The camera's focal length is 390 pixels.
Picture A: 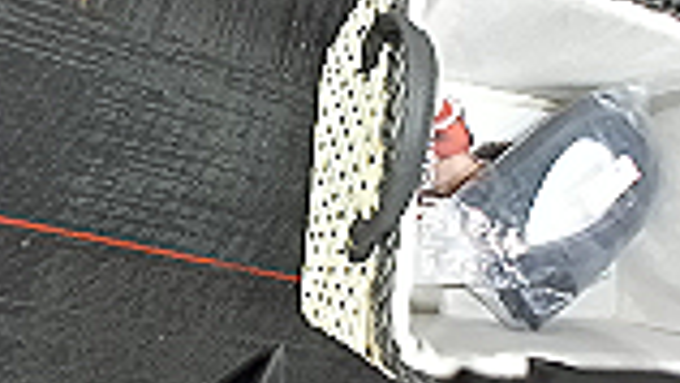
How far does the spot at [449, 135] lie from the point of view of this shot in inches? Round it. 14 inches
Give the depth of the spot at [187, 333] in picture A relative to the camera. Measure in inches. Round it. 13 inches
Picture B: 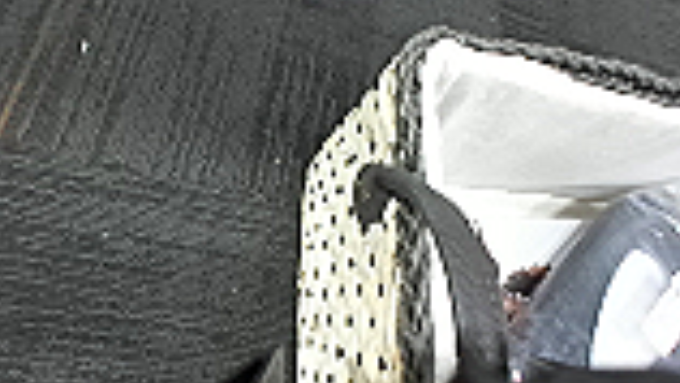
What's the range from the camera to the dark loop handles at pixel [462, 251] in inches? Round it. 4 inches
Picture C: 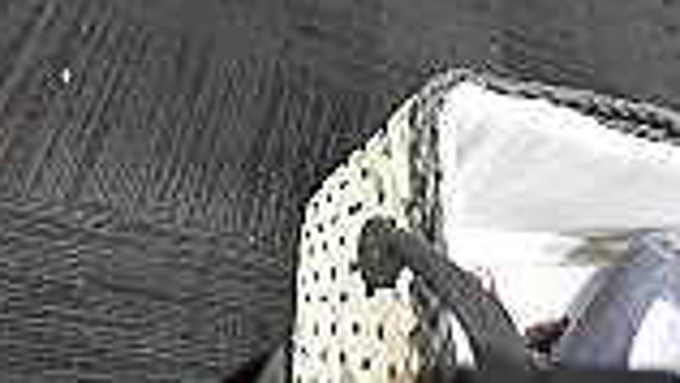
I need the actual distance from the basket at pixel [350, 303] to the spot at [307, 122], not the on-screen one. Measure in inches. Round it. 7 inches
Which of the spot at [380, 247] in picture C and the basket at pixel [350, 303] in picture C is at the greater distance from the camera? the basket at pixel [350, 303] in picture C
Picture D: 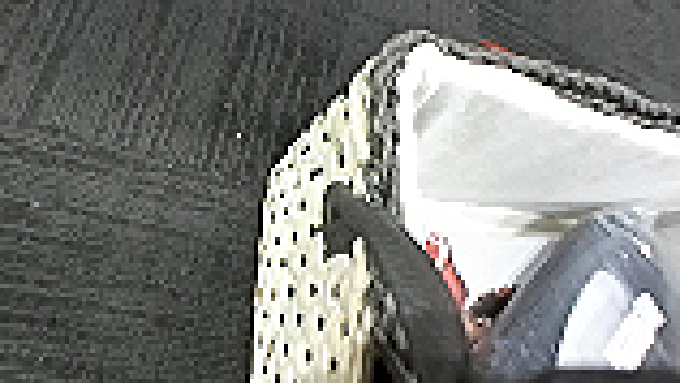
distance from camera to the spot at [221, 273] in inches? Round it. 11 inches
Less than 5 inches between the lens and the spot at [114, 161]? no
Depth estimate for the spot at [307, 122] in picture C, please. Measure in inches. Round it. 13 inches
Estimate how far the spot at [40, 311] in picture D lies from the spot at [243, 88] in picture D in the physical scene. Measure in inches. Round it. 8 inches
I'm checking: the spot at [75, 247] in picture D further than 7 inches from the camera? yes
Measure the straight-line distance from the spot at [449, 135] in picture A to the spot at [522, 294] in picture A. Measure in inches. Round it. 6 inches
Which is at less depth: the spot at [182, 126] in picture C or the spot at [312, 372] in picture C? the spot at [312, 372] in picture C
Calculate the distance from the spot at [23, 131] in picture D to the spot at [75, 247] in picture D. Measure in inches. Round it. 3 inches
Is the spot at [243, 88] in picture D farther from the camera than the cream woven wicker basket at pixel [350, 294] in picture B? yes
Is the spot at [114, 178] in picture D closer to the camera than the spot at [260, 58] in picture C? yes
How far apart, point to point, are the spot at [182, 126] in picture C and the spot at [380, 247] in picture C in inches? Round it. 9 inches
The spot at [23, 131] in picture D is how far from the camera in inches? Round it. 10 inches
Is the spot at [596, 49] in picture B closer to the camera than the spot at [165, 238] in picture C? no
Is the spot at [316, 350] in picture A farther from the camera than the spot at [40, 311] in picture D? yes
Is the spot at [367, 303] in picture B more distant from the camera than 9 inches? no
